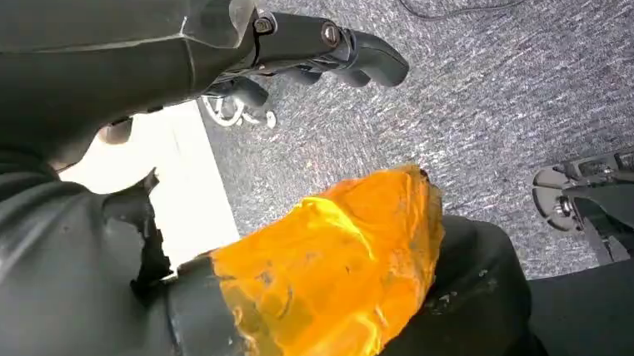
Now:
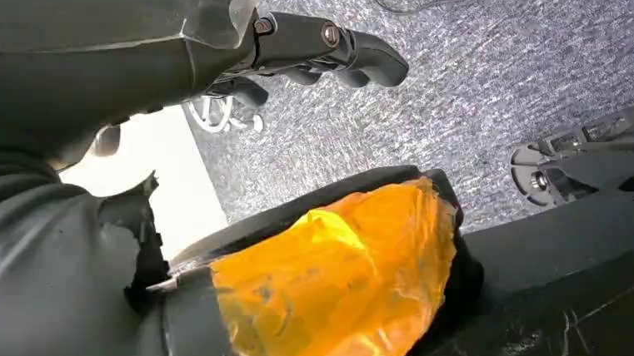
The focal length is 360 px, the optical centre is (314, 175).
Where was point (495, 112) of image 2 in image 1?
[519, 129]
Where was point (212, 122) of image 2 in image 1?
[225, 116]
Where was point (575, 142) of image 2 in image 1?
[606, 169]
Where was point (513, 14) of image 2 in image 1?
[548, 28]
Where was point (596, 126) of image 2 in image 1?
[630, 153]
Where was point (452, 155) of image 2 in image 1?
[471, 169]
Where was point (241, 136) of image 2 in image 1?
[252, 132]
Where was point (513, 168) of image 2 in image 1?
[535, 189]
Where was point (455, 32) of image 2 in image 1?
[484, 43]
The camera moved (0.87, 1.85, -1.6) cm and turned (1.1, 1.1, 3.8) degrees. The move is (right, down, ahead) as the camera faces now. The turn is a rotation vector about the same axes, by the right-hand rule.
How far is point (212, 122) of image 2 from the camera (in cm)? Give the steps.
In image 1: (225, 116)
Lens distortion: small
Without the rotation = (225, 116) rotated by (-1.1, -1.1, -3.8) degrees = (214, 129)
Shift in y = 129 - 122 = 7 px, too small to triangulate
Depth ≈ 95.1 cm
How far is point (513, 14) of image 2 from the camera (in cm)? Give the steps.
In image 1: (548, 28)
Lens distortion: small
Without the rotation = (548, 28) rotated by (-1.1, -1.1, -3.8) degrees = (527, 23)
Shift in x = 527 - 513 = 14 px
Pixels from centre = 527 - 314 = 213 px
Depth = (focal length · move right - pixels from centre · move ahead) / shift = (360 · 0.87 - 213 · (-1.6)) / 14 = (313.2 - (-340.8)) / 14 = 654 / 14 = 46.7 cm
